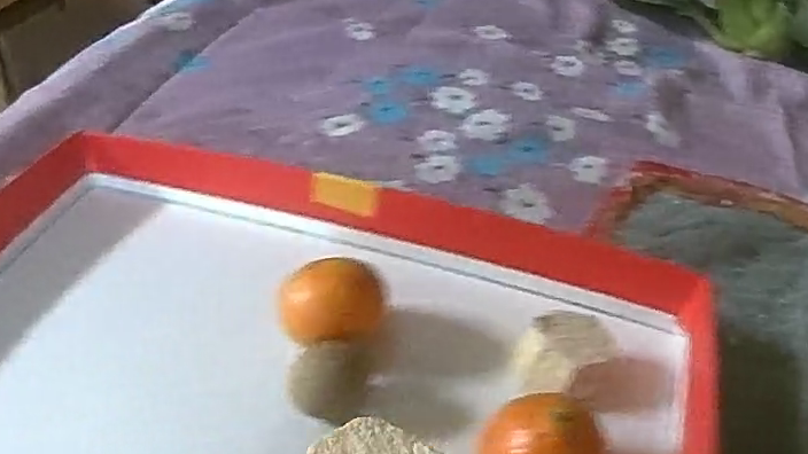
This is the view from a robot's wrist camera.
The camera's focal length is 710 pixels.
Quick check: width of the dull brown round fruit @ (325, 383)? Spell it out.
Two centimetres
Out of the purple flowered cloth and the dull brown round fruit @ (325, 383), which is closer in?
The dull brown round fruit
